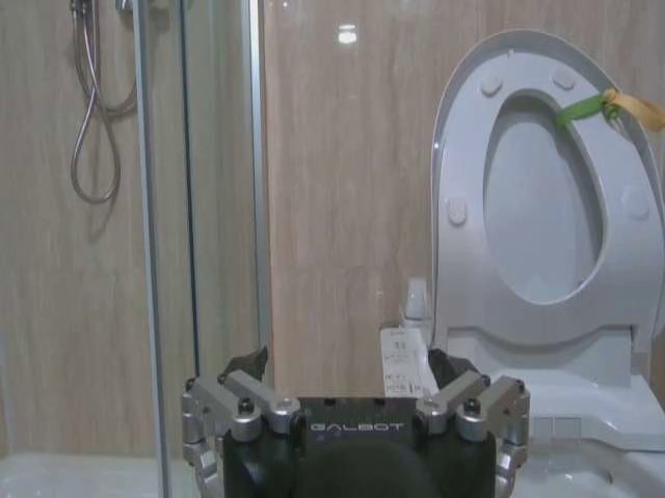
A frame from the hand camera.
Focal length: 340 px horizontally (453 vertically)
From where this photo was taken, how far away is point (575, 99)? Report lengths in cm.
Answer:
~62.2 cm.
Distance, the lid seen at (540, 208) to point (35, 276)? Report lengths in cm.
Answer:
~136.4 cm.
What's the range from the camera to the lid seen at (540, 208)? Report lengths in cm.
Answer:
~64.7 cm.
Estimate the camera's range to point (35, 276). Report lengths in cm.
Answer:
~100.9 cm.
